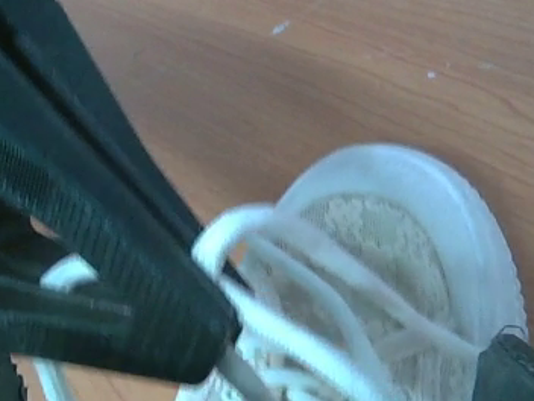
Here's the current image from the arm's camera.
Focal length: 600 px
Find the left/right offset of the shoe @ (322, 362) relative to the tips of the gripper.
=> 0.013 m to the right
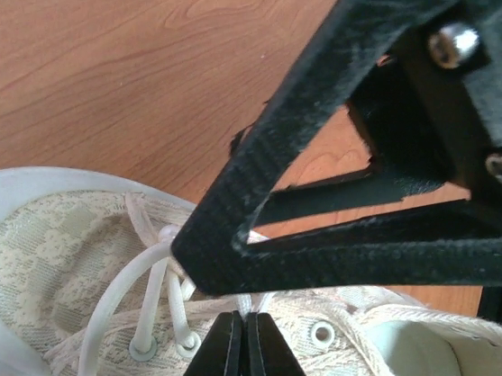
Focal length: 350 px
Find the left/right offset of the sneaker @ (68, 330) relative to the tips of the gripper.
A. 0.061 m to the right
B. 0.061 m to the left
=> B.
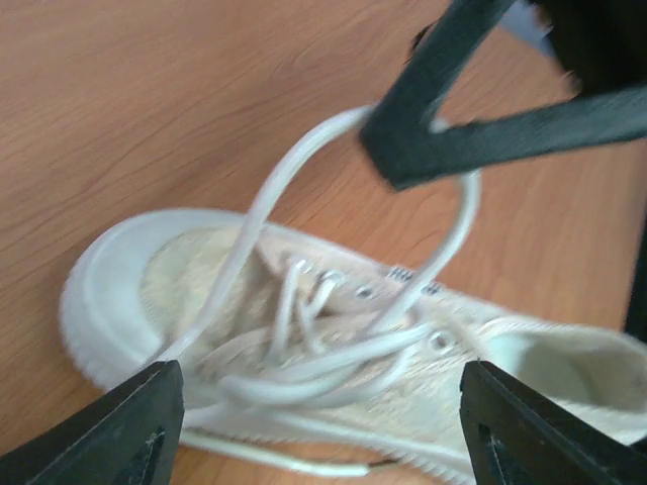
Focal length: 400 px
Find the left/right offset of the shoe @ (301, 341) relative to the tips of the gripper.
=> 0.008 m to the left
